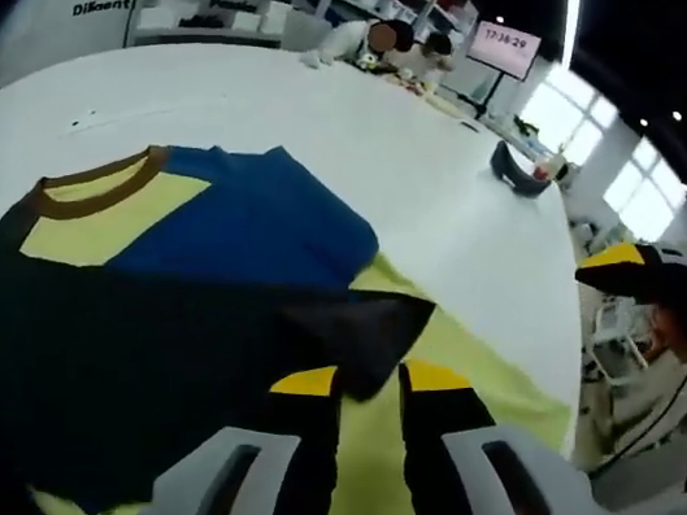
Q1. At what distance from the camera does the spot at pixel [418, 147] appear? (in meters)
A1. roughly 0.457 meters

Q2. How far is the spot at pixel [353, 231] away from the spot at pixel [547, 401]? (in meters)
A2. roughly 0.219 meters

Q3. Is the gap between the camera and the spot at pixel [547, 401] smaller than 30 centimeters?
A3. yes

